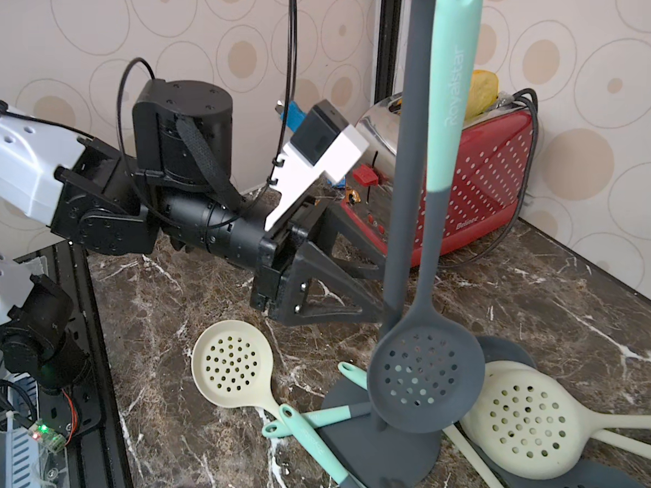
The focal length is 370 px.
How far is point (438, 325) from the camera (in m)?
0.294
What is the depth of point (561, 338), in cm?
49.3
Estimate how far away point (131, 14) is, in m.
0.567
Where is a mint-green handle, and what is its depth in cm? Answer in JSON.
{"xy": [457, 10], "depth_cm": 15.9}
